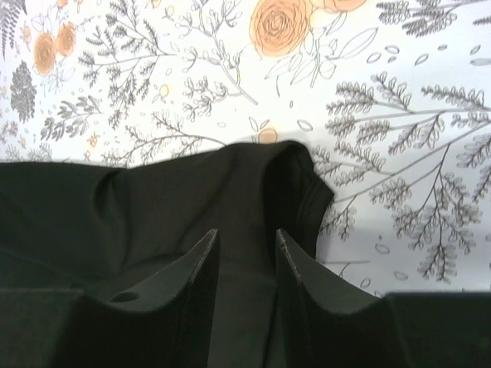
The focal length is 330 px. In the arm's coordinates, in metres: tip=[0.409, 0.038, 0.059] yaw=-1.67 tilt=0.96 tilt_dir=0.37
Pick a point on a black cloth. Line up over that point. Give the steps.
Black cloth: at (68, 225)
Where the gripper would land: (283, 226)
Gap right in the picture ~ -0.214 m
Gap up in the picture ~ -0.015 m
Picture right, in the arm's axes = (cos(yaw), sin(yaw)) = (cos(-1.67), sin(-1.67)) = (-0.099, -0.995)
Picture up, in the arm's axes = (-sin(yaw), cos(yaw)) = (0.995, -0.099)
Move = gap right * picture right + gap up * picture up = -0.214 * (-0.099, -0.995) + (-0.015) * (0.995, -0.099) = (0.006, 0.214) m
Goal = tip + move = (0.409, 0.038) + (0.006, 0.214) = (0.415, 0.252) m
Length of the move = sqrt(0.006**2 + 0.214**2) = 0.214 m
Lined up before the move (within 0.02 m)? 0.214 >= 0.02, so no
